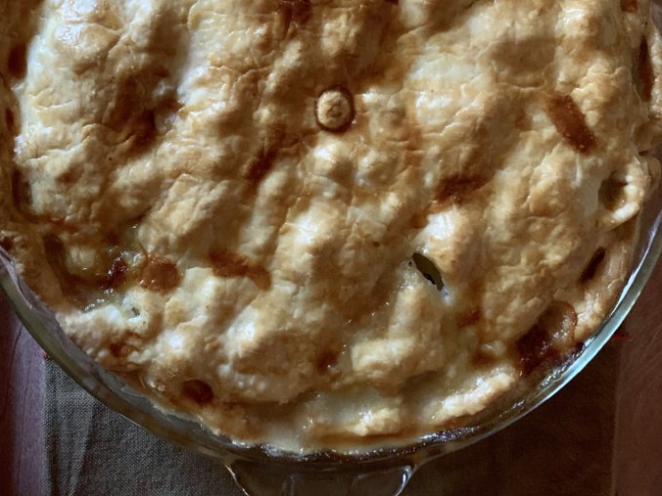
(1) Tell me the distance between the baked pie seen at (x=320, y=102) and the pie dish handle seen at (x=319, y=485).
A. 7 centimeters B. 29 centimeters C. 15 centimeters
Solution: C
